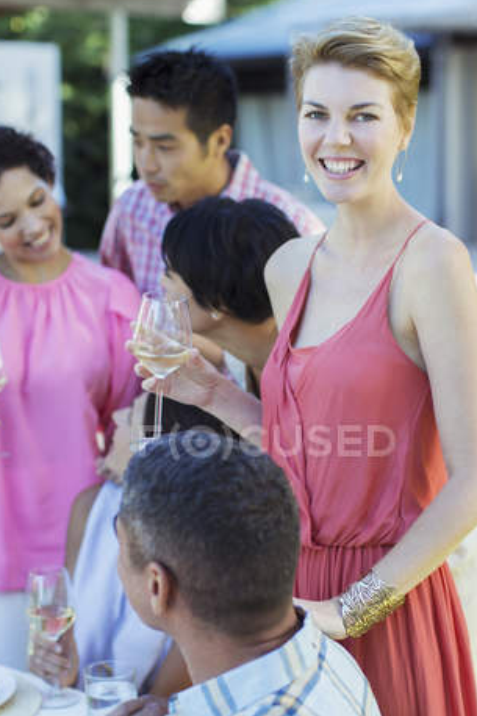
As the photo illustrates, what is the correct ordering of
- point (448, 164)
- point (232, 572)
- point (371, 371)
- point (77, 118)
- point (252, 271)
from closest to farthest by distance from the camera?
point (232, 572)
point (371, 371)
point (252, 271)
point (448, 164)
point (77, 118)

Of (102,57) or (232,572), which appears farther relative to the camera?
(102,57)

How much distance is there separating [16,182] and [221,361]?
857mm

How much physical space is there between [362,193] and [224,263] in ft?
2.14

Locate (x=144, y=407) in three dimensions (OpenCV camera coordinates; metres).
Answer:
(-0.24, 0.12, 2.99)

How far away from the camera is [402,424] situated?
2160 millimetres

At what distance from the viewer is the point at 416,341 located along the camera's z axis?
2.13 meters

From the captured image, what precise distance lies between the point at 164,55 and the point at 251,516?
7.95 ft

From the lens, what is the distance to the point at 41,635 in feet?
8.37

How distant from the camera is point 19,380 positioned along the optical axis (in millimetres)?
3318

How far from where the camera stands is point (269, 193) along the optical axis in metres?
3.77

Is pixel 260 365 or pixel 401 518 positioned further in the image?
pixel 260 365

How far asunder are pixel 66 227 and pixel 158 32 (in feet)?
14.9

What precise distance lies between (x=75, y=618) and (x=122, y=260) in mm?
1597

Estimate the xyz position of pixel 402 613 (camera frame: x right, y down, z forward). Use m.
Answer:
(0.31, 0.48, 2.19)

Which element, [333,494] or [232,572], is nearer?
[232,572]

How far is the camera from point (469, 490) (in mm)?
2033

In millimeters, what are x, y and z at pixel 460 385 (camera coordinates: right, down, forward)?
(384, 47, 2023)

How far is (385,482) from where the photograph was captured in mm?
2208

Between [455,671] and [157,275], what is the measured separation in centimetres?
196

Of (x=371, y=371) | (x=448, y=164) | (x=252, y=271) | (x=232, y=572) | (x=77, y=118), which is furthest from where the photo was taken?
(x=77, y=118)

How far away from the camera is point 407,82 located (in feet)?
7.26

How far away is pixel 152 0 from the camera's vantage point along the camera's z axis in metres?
12.4
